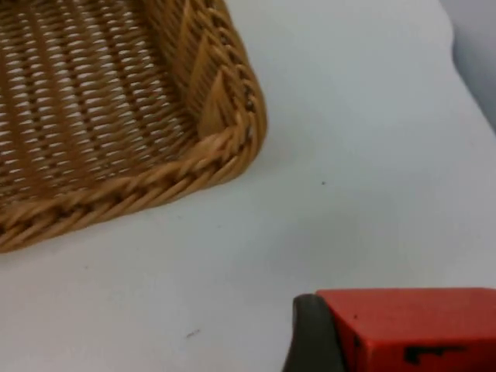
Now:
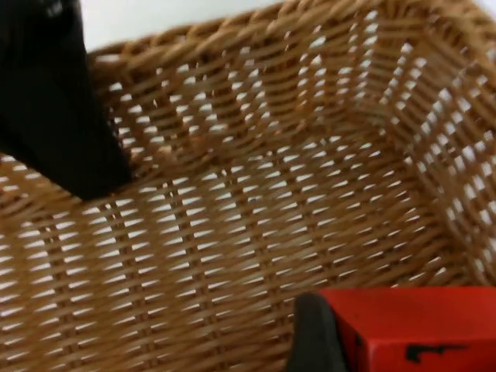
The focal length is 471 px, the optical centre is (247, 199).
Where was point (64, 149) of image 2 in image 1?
out of view
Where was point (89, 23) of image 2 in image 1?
out of view
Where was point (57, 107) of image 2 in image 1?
out of view
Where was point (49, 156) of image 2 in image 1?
out of view
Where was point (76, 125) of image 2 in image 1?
out of view
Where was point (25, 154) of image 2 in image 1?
out of view
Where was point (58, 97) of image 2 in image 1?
out of view
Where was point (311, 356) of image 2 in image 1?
on the gripper
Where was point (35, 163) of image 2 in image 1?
out of view
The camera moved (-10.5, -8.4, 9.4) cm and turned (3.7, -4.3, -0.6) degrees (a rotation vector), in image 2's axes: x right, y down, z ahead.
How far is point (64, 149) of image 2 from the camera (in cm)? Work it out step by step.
In image 1: out of view, so can't triangulate
Depth by eye ≈ 17.2 cm
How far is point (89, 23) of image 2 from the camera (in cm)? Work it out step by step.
In image 1: out of view, so can't triangulate
Depth by eye ≈ 37.8 cm
